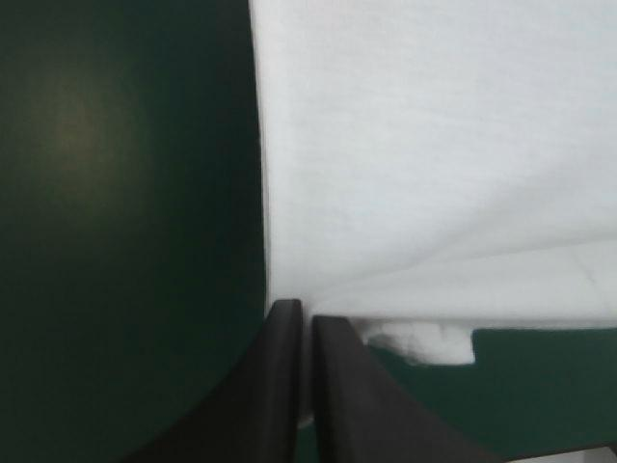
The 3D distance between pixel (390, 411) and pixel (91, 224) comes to 13.6 cm.
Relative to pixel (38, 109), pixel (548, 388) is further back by 4.2 cm.
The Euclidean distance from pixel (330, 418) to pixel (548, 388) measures 17.0 cm.
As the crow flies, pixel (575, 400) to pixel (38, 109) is 23.9 cm.
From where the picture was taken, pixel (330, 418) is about 7.2 cm away.
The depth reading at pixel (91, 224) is 17.1 cm.
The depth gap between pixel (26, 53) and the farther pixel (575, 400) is 5.0 cm.
